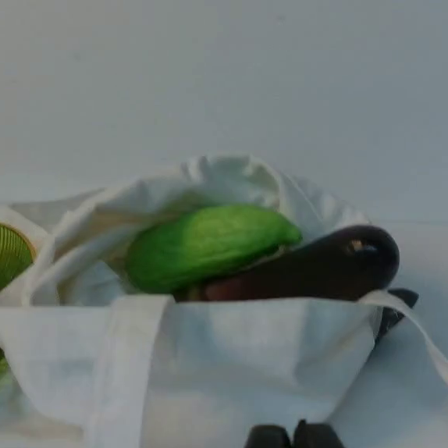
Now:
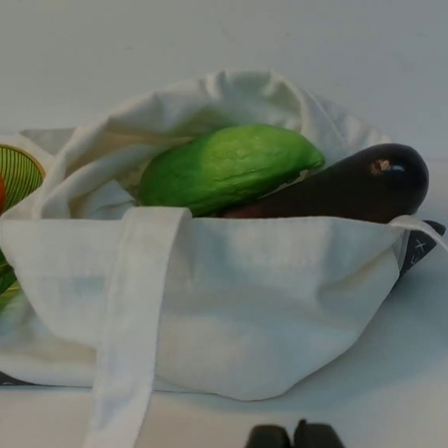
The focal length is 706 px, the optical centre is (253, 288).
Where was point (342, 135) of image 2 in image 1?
[318, 211]
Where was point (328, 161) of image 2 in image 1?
[304, 236]
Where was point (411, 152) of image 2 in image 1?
[383, 234]
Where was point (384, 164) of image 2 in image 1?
[357, 245]
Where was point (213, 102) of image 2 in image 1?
[195, 185]
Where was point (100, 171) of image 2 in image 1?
[87, 253]
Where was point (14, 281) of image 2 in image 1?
[4, 361]
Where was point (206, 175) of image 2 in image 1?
[189, 251]
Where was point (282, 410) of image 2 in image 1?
out of view
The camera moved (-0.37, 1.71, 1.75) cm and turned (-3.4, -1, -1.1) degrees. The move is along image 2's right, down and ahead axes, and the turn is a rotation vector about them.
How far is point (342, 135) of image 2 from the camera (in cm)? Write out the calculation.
Match in image 1: (318, 211)
Lens distortion: small
With the camera's turn undone = (318, 211) rotated by (3.4, 1, 1.1) degrees = (333, 170)
Shift in y = 170 - 135 = 35 px
Pixels from centre = 170 - 288 = -118 px
Depth = (focal length * move down - pixels from centre * move ahead) / shift = (706 * 1.71 - (-118) * 1.75) / 35 = (1207.26 - (-206.5)) / 35 = 1413.76 / 35 = 40.4 cm
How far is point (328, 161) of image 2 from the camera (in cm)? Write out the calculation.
Match in image 1: (304, 236)
Lens distortion: small
With the camera's turn undone = (304, 236) rotated by (3.4, 1, 1.1) degrees = (318, 195)
Shift in y = 195 - 161 = 34 px
Pixels from centre = 195 - 288 = -93 px
Depth = (focal length * move down - pixels from centre * move ahead) / shift = (706 * 1.71 - (-93) * 1.75) / 34 = (1207.26 - (-162.75)) / 34 = 1370.01 / 34 = 40.3 cm
